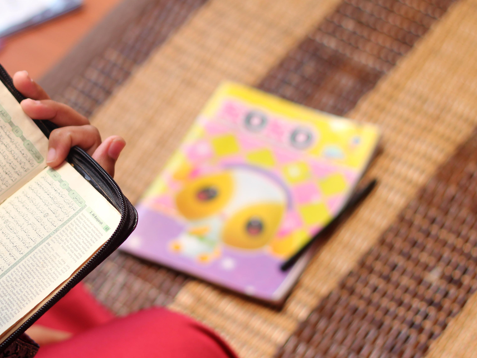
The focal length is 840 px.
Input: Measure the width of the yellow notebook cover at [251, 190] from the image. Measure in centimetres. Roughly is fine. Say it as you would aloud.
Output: seventeen centimetres
